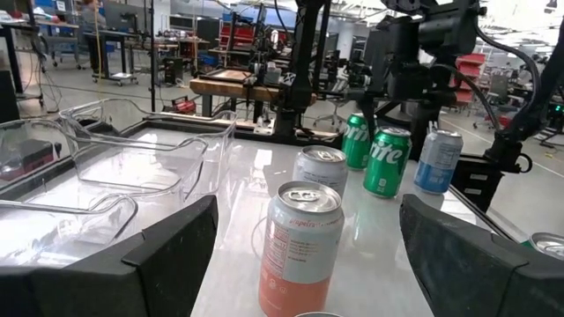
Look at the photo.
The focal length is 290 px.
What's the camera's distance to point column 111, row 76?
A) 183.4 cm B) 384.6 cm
B) 384.6 cm

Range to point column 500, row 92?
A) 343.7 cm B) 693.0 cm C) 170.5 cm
A) 343.7 cm

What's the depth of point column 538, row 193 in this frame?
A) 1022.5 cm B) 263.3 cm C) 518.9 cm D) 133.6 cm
B) 263.3 cm

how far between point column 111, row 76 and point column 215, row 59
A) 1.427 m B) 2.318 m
A) 1.427 m

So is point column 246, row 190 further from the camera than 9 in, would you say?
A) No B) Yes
B) Yes

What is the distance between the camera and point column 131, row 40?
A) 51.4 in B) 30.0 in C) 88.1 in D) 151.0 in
D) 151.0 in

